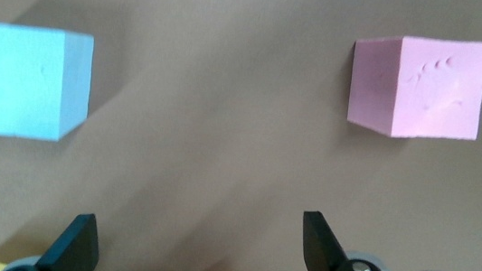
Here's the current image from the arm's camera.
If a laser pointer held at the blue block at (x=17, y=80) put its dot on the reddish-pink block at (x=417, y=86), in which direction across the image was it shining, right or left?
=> right
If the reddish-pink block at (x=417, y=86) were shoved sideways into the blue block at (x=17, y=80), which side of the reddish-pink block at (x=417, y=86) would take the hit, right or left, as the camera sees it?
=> left
